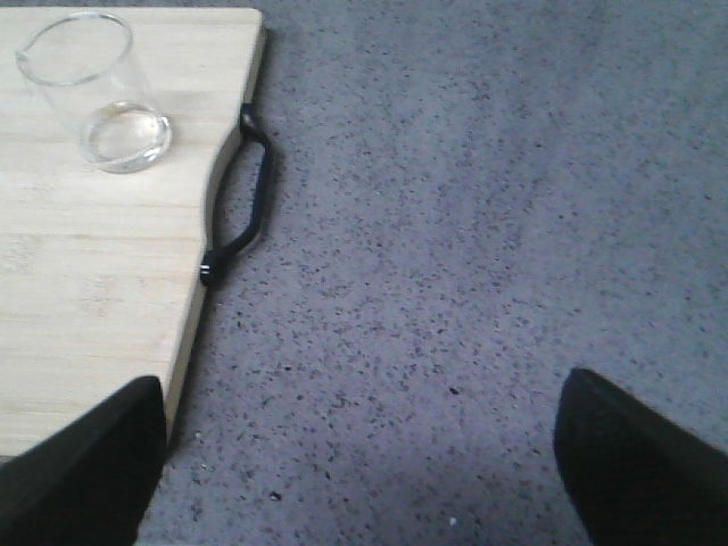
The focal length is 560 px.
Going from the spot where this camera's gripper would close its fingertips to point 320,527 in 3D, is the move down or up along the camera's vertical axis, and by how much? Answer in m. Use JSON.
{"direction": "down", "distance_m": 0.069}

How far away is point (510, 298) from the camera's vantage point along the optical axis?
0.860 ft

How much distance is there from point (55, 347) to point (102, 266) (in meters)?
0.041

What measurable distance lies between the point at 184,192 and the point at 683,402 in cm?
24.5

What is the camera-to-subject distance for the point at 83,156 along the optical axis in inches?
11.42

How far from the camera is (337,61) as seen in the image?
35.4 centimetres

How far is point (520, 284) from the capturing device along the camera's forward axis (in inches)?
10.46

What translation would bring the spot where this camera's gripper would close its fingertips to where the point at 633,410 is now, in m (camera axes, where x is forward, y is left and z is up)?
(-0.023, -0.044, 0.007)

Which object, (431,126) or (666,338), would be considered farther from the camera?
(431,126)

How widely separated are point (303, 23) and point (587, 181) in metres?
0.213

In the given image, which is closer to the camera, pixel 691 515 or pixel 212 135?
pixel 691 515

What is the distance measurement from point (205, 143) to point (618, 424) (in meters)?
0.255

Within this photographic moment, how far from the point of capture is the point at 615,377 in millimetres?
241

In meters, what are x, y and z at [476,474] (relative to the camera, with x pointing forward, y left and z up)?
(0.222, -0.043, -0.085)

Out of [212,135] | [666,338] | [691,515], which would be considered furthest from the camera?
[212,135]

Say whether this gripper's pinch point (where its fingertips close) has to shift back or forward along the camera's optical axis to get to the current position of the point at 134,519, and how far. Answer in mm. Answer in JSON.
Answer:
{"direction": "back", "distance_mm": 20}

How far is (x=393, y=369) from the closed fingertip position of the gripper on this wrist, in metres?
0.129

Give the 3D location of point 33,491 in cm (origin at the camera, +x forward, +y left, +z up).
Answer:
(7.3, 4.3, -3.0)

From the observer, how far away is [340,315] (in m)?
0.259

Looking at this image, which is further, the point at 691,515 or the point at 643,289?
the point at 643,289

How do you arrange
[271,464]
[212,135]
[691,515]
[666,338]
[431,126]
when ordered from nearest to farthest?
1. [691,515]
2. [271,464]
3. [666,338]
4. [212,135]
5. [431,126]

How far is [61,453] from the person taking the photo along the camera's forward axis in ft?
0.271

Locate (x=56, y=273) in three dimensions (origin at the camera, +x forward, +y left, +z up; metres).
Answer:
(0.255, 0.142, -0.006)

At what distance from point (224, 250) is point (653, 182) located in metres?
0.224

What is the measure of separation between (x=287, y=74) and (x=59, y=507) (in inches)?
12.26

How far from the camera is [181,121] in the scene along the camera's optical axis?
305mm

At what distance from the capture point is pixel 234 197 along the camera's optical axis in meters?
0.297
